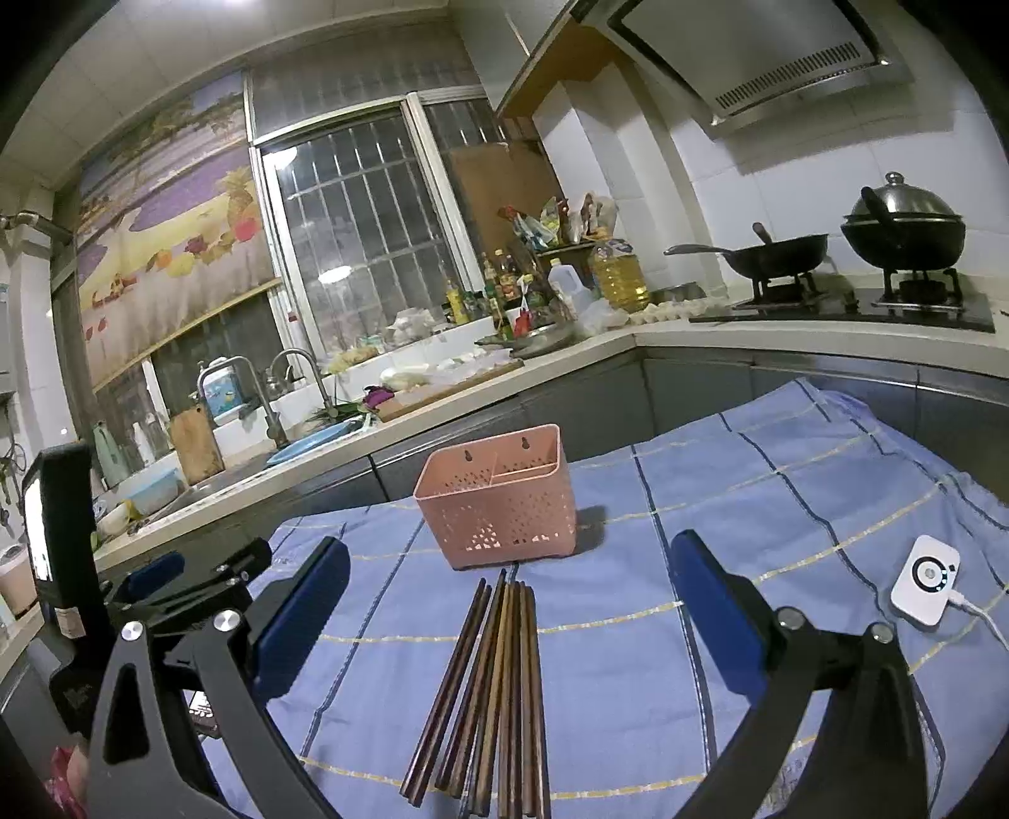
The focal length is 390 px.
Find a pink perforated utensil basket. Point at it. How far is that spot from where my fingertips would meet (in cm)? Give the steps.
Where the fingertips would meet: at (511, 537), depth ≈ 12.9 cm
Pink perforated utensil basket: at (502, 498), depth ≈ 39.1 cm
Ahead = object depth - fingertip depth = 39.1 - 12.9 = 26.2 cm
Right of the fingertips ≈ -0.7 cm
Down from the fingertips ≈ 3.2 cm
Straight-line distance = √(ahead² + right² + down²) = √(26.2² + (-0.7)² + 3.2²) = 26.4 cm
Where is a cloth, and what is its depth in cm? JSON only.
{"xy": [756, 504], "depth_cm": 35.5}
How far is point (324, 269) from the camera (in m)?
1.386
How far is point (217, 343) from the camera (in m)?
1.173
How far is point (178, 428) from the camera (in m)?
1.066
